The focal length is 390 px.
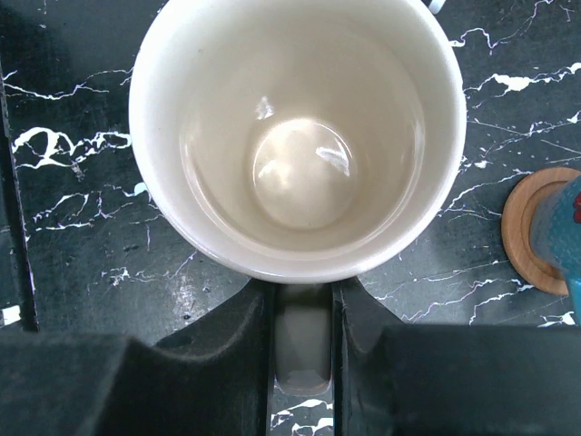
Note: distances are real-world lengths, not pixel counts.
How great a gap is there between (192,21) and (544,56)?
27.9 centimetres

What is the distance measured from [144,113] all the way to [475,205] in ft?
0.751

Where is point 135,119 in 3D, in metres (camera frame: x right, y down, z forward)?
(-0.040, -0.026, 0.108)

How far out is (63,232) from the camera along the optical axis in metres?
0.258

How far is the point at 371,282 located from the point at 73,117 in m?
0.221

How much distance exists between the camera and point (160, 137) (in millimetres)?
114

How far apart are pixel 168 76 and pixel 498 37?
0.873 ft

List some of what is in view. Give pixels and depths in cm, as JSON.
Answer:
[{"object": "smooth wood coaster", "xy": [522, 227], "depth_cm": 25.6}, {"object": "large beige cup", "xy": [299, 136], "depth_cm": 15.4}]

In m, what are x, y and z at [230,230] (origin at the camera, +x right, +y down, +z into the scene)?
(-0.018, 0.004, 0.124)

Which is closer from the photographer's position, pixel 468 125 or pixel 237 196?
pixel 237 196

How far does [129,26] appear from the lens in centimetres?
27.4

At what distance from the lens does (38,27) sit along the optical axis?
0.273 meters

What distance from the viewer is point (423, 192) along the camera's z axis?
111mm

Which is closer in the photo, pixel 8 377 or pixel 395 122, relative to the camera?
pixel 8 377

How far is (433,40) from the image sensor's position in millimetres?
106

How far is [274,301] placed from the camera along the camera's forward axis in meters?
0.112

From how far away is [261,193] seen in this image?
15.3 centimetres
